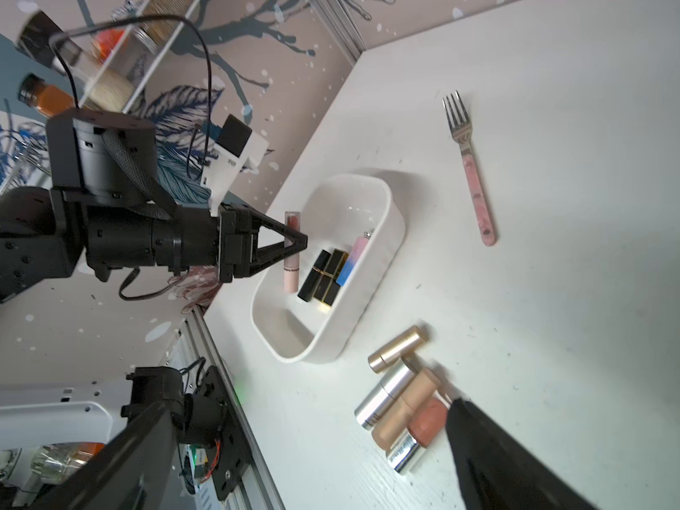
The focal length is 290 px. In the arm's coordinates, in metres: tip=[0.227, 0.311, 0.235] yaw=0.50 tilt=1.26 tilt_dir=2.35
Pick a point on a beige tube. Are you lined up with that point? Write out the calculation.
Beige tube: at (403, 410)
Where the gripper would land if lowered straight down: (493, 471)
Offset right in the picture: about -0.057 m
Offset up in the picture: about 0.046 m
Picture right, in the arm's axes = (cos(yaw), sin(yaw)) = (cos(0.50), sin(0.50)) = (0.878, 0.479)
Picture up, in the arm's axes = (-sin(yaw), cos(yaw)) = (-0.479, 0.878)
Move = offset right * picture right + offset up * picture up = -0.057 * (0.878, 0.479) + 0.046 * (-0.479, 0.878) = (-0.072, 0.013) m
Target = tip + move = (0.227, 0.311) + (-0.072, 0.013) = (0.155, 0.324) m
Distance to move = sqrt((-0.072)^2 + 0.013^2) = 0.073 m
Lined up (within 0.02 m)? 0.073 >= 0.02, so no
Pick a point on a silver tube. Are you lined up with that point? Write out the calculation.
Silver tube: at (383, 395)
Where the gripper would land if lowered straight down: (493, 471)
Offset right in the picture: about -0.074 m
Offset up in the picture: about 0.060 m
Picture right, in the arm's axes = (cos(yaw), sin(yaw)) = (cos(0.50), sin(0.50)) = (0.878, 0.479)
Picture up, in the arm's axes = (-sin(yaw), cos(yaw)) = (-0.479, 0.878)
Move = offset right * picture right + offset up * picture up = -0.074 * (0.878, 0.479) + 0.060 * (-0.479, 0.878) = (-0.094, 0.017) m
Target = tip + move = (0.227, 0.311) + (-0.094, 0.017) = (0.133, 0.328) m
Distance to move = sqrt((-0.094)^2 + 0.017^2) = 0.096 m
Lined up (within 0.02 m)? 0.096 >= 0.02, so no
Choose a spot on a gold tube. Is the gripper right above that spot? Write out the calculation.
Gold tube: at (397, 348)
Where the gripper would land if lowered straight down: (493, 471)
Offset right in the picture: about -0.051 m
Offset up in the picture: about 0.099 m
Picture right, in the arm's axes = (cos(yaw), sin(yaw)) = (cos(0.50), sin(0.50)) = (0.878, 0.479)
Picture up, in the arm's axes = (-sin(yaw), cos(yaw)) = (-0.479, 0.878)
Move = offset right * picture right + offset up * picture up = -0.051 * (0.878, 0.479) + 0.099 * (-0.479, 0.878) = (-0.092, 0.062) m
Target = tip + move = (0.227, 0.311) + (-0.092, 0.062) = (0.135, 0.373) m
Distance to move = sqrt((-0.092)^2 + 0.062^2) = 0.111 m
Lined up (within 0.02 m)? 0.111 >= 0.02, so no
